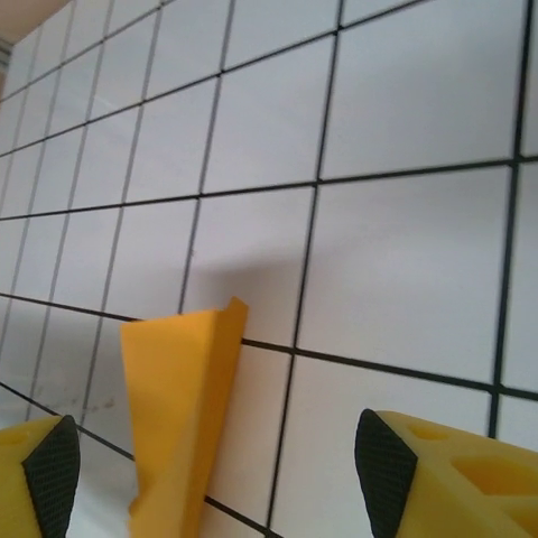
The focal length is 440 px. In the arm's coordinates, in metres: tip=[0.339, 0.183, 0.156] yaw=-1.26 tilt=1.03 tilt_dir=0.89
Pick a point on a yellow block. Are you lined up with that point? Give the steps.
Yellow block: pixel (181, 358)
Going straight down, the gripper lands at: (438, 427)
Error right in the image ≈ -0.115 m
Error up in the image ≈ 0.039 m
Image right, in the arm's axes = (cos(yaw), sin(yaw)) = (cos(-1.26), sin(-1.26)) = (0.306, -0.952)
Image up, in the arm's axes = (-sin(yaw), cos(yaw)) = (0.952, 0.306)
Move = error right × image right + error up × image up = -0.115 × (0.306, -0.952) + 0.039 × (0.952, 0.306) = (0.002, 0.121) m
Goal = tip + move = (0.339, 0.183) + (0.002, 0.121) = (0.341, 0.304) m
Distance to move = √(0.002² + 0.121²) = 0.121 m
Lined up (within 0.02 m)? 0.121 ≥ 0.02, so no
